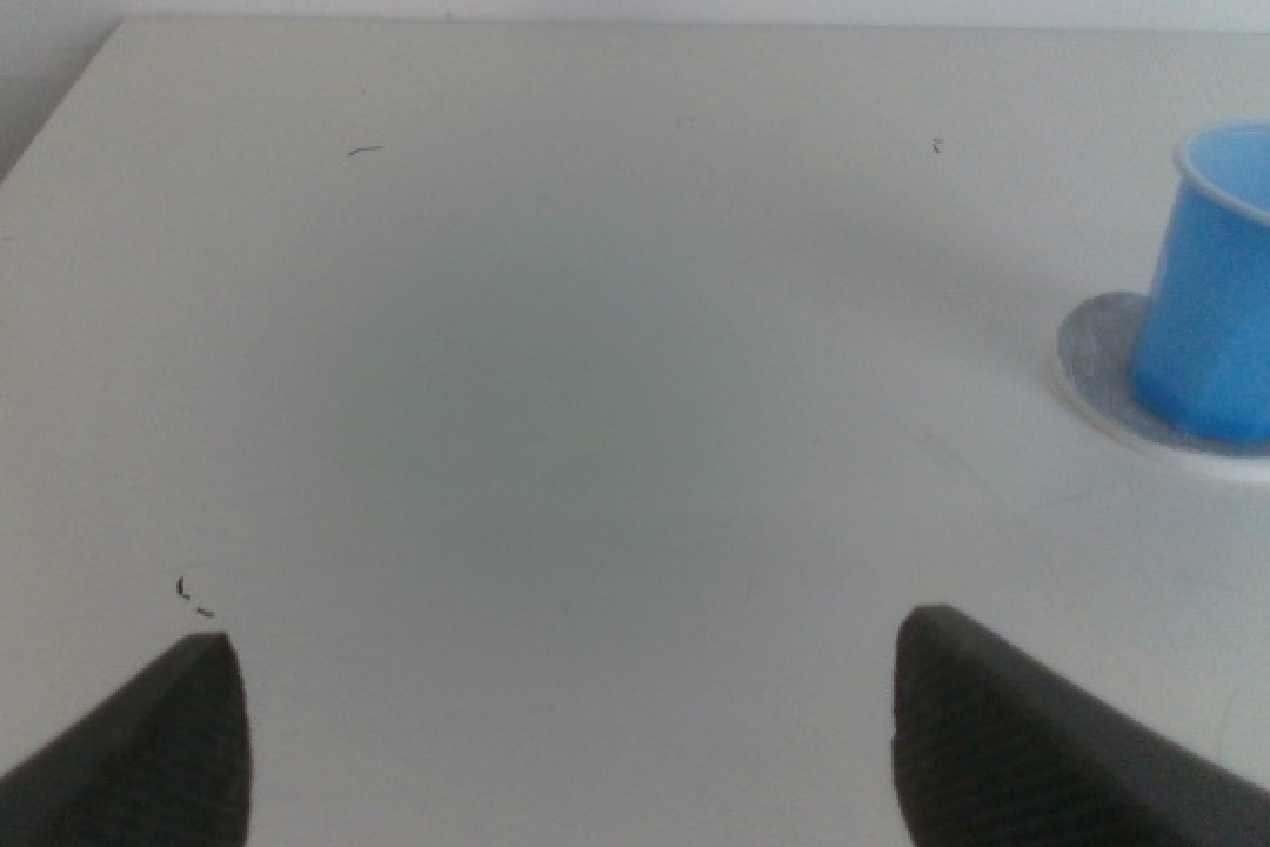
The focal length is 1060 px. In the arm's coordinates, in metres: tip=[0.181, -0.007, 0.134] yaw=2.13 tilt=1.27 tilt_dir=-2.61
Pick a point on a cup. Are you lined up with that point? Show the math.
Cup: at (1226, 290)
Spot straight below the gripper: below the picture
Offset right in the picture ≈ 0.192 m
Offset up in the picture ≈ 0.179 m
Picture right, in the arm's axes = (cos(yaw), sin(yaw)) = (cos(2.13), sin(2.13)) = (-0.531, 0.848)
Picture up, in the arm's axes = (-sin(yaw), cos(yaw)) = (-0.848, -0.531)
Move = offset right * picture right + offset up * picture up = 0.192 * (-0.531, 0.848) + 0.179 * (-0.848, -0.531) = (-0.254, 0.068) m
New position = tip + move = (0.181, -0.007) + (-0.254, 0.068) = (-0.073, 0.061) m
Distance to move = sqrt((-0.254)^2 + 0.068^2) = 0.263 m
Lined up (within 0.02 m)? 0.263 >= 0.02, so no
